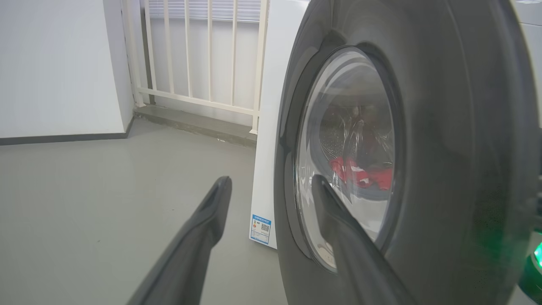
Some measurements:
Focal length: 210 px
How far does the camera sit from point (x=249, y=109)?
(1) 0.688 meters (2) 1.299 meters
(2)
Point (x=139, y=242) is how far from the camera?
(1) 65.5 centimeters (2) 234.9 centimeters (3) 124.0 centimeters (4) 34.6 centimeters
(1)
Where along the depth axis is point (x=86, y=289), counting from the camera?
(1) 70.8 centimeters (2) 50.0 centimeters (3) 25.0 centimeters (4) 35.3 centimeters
(2)
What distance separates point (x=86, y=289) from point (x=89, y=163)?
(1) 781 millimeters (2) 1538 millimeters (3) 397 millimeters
(1)
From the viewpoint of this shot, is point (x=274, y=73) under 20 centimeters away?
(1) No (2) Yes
(1)
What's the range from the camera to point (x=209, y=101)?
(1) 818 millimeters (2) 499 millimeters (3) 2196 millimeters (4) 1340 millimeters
(4)
